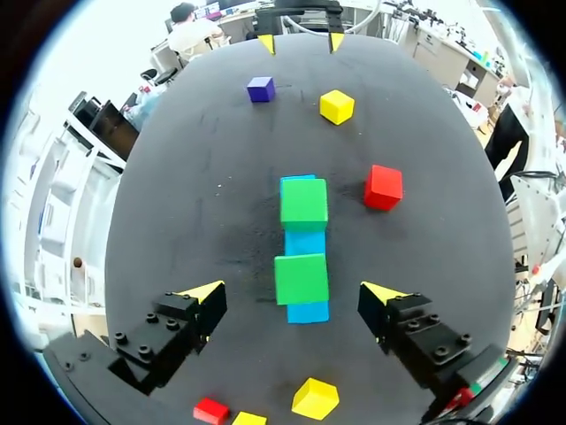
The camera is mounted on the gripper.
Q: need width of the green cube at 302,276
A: about 3.1 centimeters
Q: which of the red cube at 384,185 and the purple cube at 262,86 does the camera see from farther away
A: the purple cube
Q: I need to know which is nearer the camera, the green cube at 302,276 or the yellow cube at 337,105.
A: the green cube
